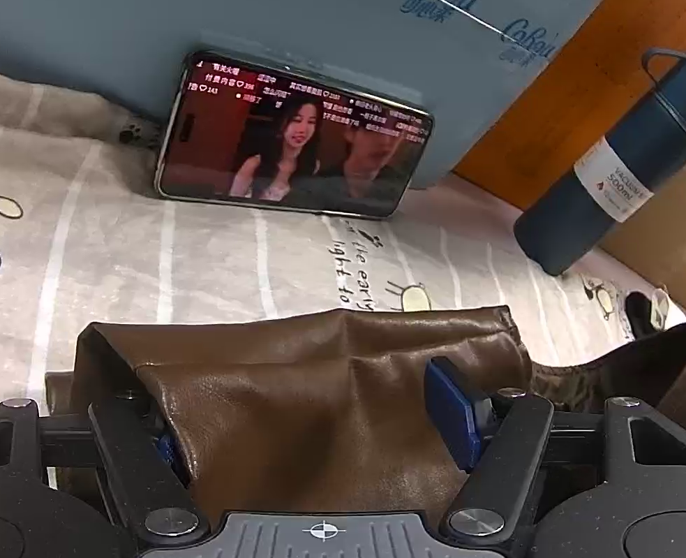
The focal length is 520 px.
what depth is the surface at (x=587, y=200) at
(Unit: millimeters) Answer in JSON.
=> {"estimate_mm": 375}
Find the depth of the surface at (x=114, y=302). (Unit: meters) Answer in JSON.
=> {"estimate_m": 0.18}
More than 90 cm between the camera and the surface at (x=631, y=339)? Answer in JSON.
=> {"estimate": false}
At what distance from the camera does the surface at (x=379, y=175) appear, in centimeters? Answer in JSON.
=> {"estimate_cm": 30}
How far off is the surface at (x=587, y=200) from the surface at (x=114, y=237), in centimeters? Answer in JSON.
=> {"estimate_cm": 34}
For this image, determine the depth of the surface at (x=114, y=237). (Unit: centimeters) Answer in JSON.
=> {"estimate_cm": 20}
